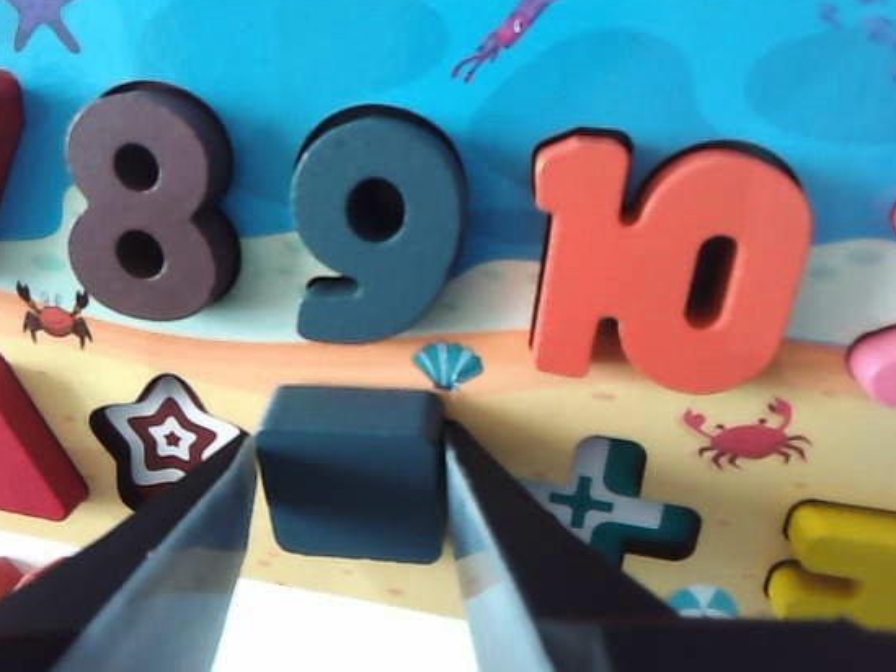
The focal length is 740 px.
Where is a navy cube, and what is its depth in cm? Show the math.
Position in the image: (353, 475)
Edge pixels: (347, 557), (354, 386)
Size in the image = sqrt((354 - 347)^2 + (557 - 386)^2) = 171 px
Actual size ≈ 2.9 cm
Depth = focal length * actual size / size in the image = 740 * 2.9 / 171 = 12.5 cm
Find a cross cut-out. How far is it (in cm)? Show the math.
Position in the image: (611, 496)
Edge pixels: (574, 456), (661, 558)
Size in the image = sqrt((661 - 574)^2 + (558 - 456)^2) = 134 px
Actual size ≈ 2.8 cm
Depth = focal length * actual size / size in the image = 740 * 2.8 / 134 = 15.5 cm
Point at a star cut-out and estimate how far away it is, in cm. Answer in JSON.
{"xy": [167, 439], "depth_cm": 16.9}
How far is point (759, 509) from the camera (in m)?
0.14
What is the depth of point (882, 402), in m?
0.12
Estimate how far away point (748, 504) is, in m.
0.14
